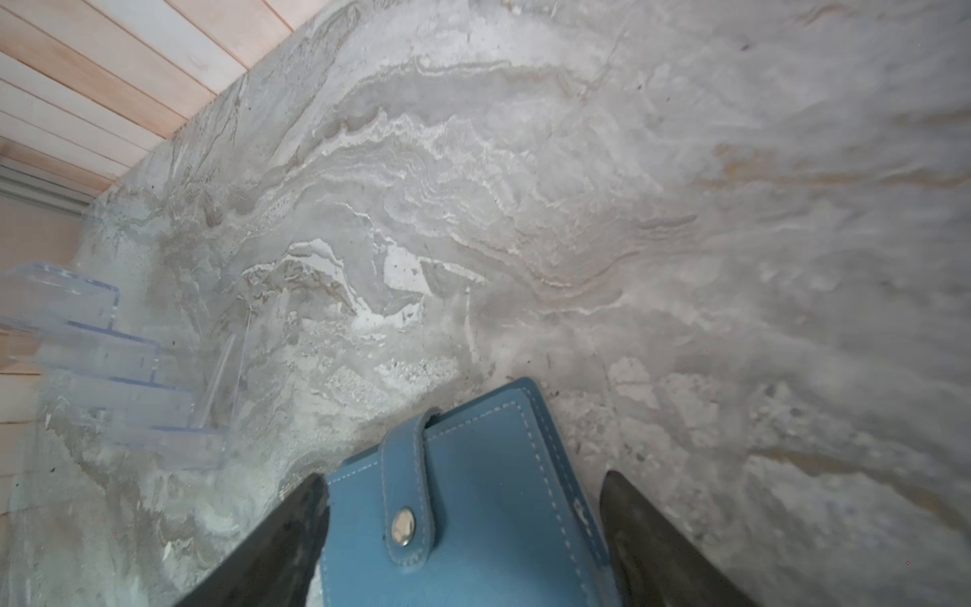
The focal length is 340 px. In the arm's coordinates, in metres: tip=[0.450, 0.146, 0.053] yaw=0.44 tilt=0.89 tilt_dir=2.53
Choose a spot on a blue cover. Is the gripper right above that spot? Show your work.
Blue cover: at (507, 542)
Where the gripper would land: (480, 480)
Gap right in the image ≈ 0.008 m
Gap up in the image ≈ -0.014 m
Image right, in the arm's axes = (cos(yaw), sin(yaw)) = (cos(0.44), sin(0.44)) = (0.905, 0.426)
Image up, in the arm's axes = (-sin(yaw), cos(yaw)) = (-0.426, 0.905)
Move = gap right * image right + gap up * image up = 0.008 * (0.905, 0.426) + (-0.014) * (-0.426, 0.905) = (0.013, -0.009) m
Target = tip + move = (0.450, 0.146) + (0.013, -0.009) = (0.463, 0.137) m
Distance to move = sqrt(0.013^2 + (-0.009)^2) = 0.016 m
Lined up (within 0.02 m)? 0.016 < 0.02, so yes
